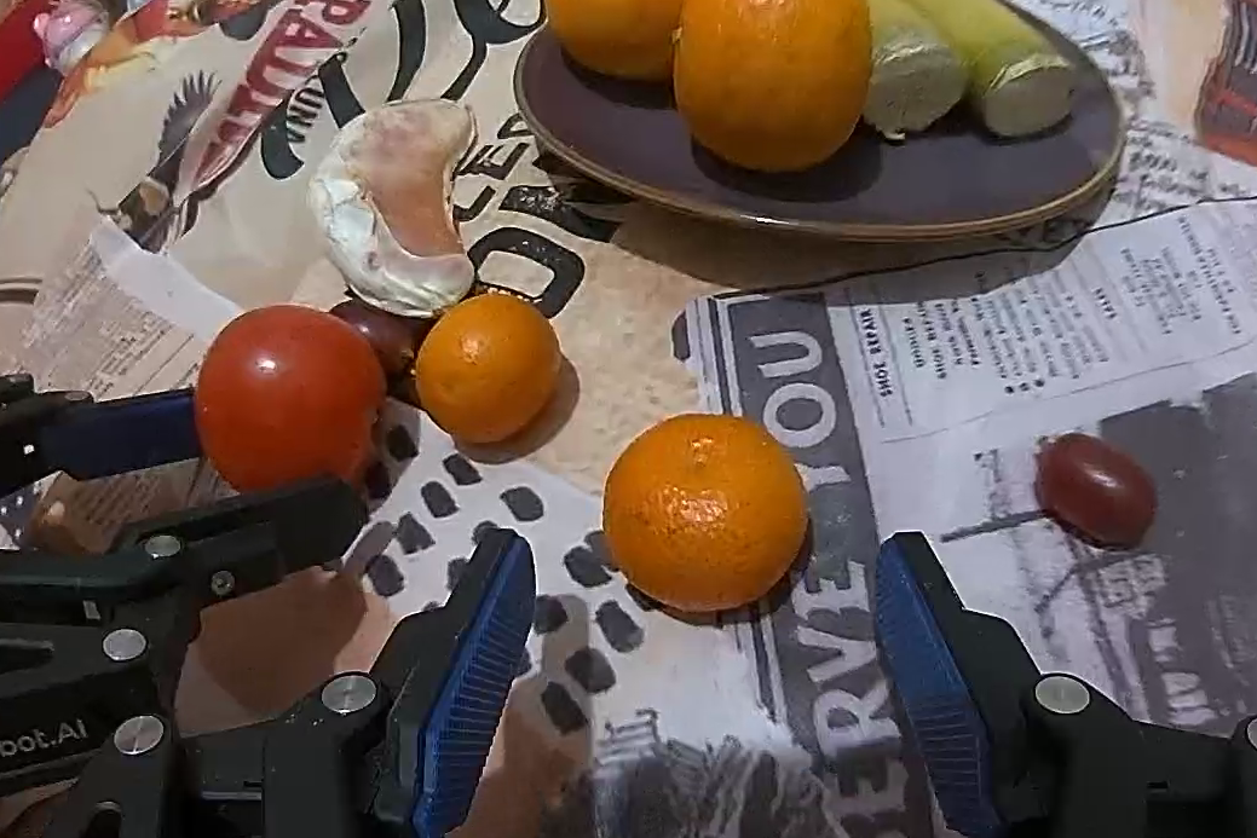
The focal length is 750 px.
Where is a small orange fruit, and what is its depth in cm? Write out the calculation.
Pixel: (704, 508)
Edge pixels: (603, 512), (807, 512)
Size in the image = 807 - 603 = 204 px
Physical size ≈ 3.7 cm
Distance from the camera = focal length × physical size / size in the image = 750 × 3.7 / 204 = 13.6 cm
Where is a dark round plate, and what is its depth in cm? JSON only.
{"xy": [946, 180], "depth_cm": 19.2}
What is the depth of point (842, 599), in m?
0.14
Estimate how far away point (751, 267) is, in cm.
18.7
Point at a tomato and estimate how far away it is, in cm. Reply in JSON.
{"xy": [287, 382], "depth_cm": 13.9}
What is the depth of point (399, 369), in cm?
18.3
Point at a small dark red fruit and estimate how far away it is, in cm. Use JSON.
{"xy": [1094, 486], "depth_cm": 13.6}
